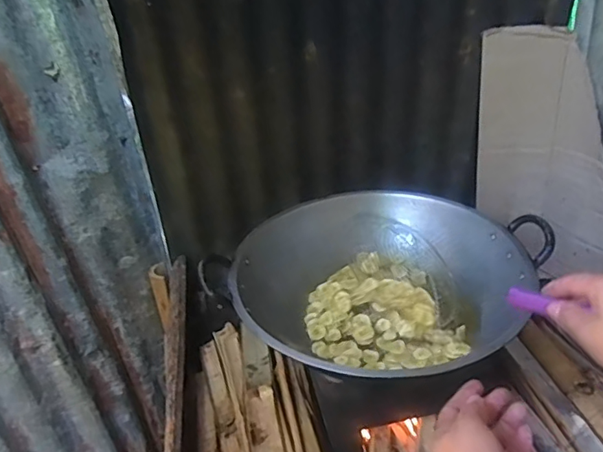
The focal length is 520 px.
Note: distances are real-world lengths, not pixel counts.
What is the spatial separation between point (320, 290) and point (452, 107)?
48.4 centimetres

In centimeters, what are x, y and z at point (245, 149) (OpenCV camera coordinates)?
(-11.0, -15.1, 102.7)

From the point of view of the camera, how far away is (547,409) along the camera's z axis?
763mm

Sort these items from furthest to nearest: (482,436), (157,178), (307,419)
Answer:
(157,178) → (307,419) → (482,436)

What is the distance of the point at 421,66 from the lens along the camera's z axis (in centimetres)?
98.6

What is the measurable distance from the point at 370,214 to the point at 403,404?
0.308m

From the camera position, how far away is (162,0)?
2.763ft

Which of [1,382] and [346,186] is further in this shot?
[346,186]

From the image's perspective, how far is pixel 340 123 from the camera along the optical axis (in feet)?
3.355

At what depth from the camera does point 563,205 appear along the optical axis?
3.395ft

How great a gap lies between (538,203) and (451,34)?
1.309ft

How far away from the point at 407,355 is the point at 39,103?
0.669 m

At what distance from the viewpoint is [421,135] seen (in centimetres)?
105.1

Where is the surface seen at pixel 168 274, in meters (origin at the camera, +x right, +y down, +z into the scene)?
(-0.275, 0.100, 1.082)

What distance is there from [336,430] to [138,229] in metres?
0.541

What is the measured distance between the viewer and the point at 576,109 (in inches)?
37.87

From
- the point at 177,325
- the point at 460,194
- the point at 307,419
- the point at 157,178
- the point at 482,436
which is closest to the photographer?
the point at 482,436

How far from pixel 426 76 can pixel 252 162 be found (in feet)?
1.241

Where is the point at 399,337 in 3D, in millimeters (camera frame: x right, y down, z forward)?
(134, 152, 704)

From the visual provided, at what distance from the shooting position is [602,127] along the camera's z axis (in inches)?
36.12

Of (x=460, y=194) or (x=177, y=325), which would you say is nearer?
(x=177, y=325)

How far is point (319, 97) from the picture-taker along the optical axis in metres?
0.991

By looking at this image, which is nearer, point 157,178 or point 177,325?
point 177,325
